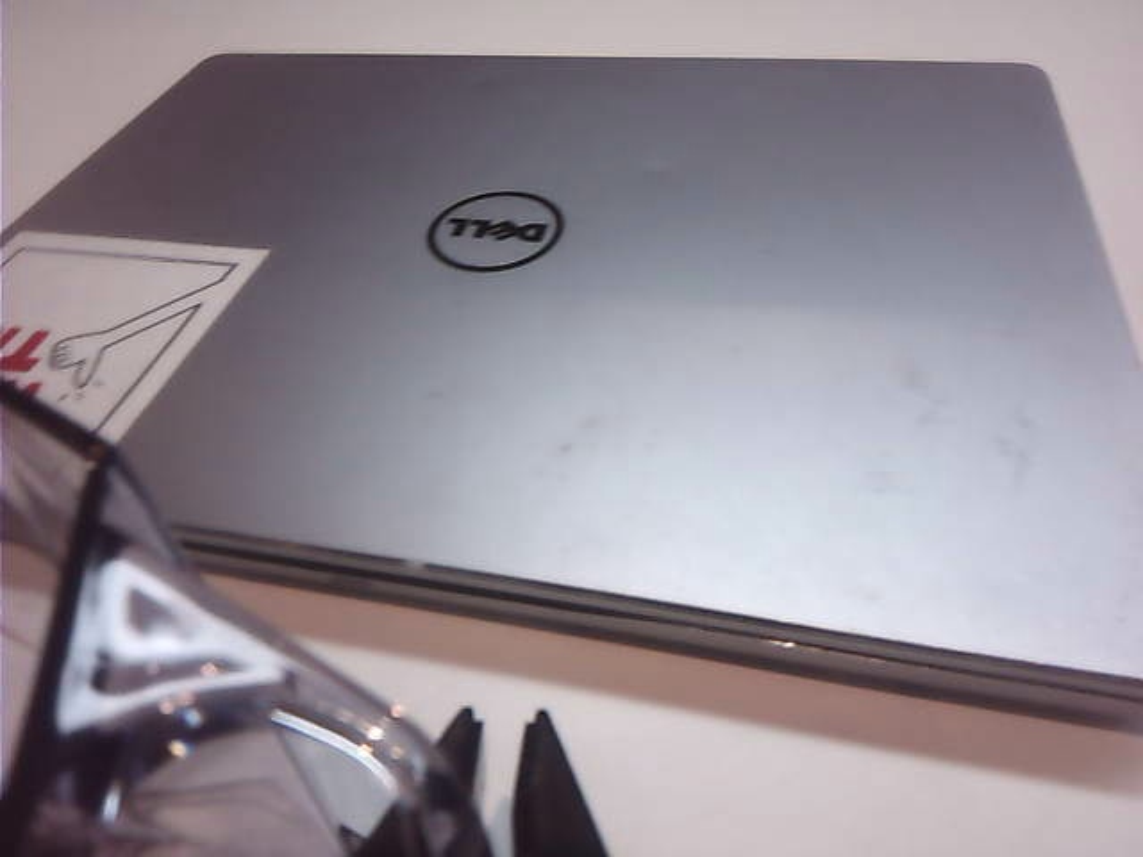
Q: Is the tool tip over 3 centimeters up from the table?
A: Yes.
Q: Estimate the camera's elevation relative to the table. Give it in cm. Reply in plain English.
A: It's 15.5 centimeters up.
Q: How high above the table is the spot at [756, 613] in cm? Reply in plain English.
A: Its height is 2.0 centimeters.
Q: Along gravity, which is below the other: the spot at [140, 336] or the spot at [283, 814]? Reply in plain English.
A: It's the spot at [283, 814].
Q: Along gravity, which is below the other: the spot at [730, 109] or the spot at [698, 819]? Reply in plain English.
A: It's the spot at [698, 819].
